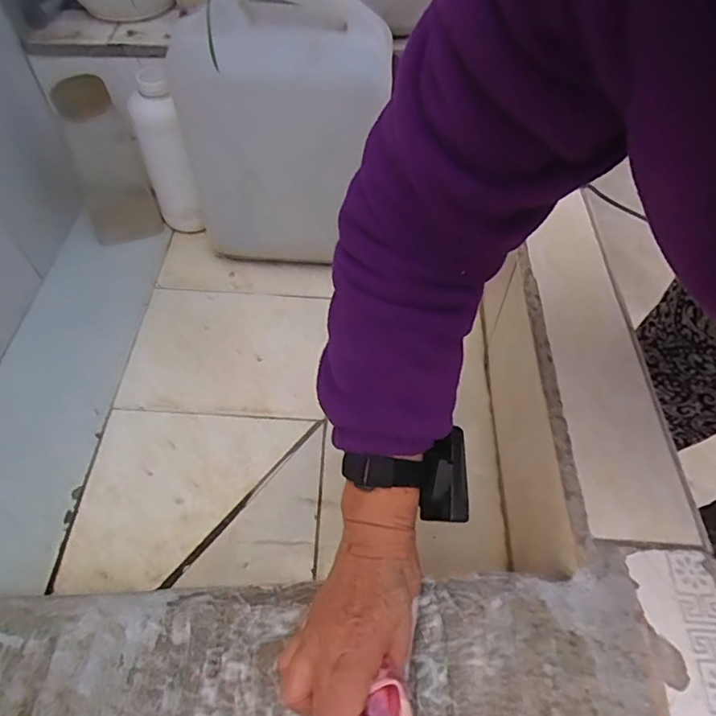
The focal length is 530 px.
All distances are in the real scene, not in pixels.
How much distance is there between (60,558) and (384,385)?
1.344 feet

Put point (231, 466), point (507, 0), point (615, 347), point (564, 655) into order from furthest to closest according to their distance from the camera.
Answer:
1. point (231, 466)
2. point (615, 347)
3. point (564, 655)
4. point (507, 0)

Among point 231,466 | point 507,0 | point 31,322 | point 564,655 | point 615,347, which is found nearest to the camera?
point 507,0

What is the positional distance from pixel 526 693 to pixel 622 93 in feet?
1.126

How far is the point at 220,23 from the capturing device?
53.1 centimetres

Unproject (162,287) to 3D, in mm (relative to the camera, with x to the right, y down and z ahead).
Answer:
(-273, -99, 740)

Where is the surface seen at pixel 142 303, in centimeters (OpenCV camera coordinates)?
(-29.4, -7.4, 72.1)

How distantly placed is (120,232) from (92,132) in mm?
160

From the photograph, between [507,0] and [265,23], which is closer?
[507,0]

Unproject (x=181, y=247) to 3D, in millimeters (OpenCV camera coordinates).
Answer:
(-263, -165, 788)

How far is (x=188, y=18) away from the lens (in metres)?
0.534

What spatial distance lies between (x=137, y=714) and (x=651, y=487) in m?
0.409

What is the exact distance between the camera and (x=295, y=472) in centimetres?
59.2

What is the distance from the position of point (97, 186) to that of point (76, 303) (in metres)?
0.203

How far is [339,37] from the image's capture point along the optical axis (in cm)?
55.8

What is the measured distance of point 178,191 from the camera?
2.462 ft

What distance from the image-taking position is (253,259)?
0.761 metres

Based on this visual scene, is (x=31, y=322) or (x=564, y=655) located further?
(x=31, y=322)

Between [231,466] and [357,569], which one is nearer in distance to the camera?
[357,569]

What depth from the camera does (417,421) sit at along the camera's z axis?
355mm

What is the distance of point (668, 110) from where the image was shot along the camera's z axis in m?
0.191

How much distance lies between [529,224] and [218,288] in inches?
20.31

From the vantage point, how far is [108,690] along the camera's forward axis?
1.296 ft
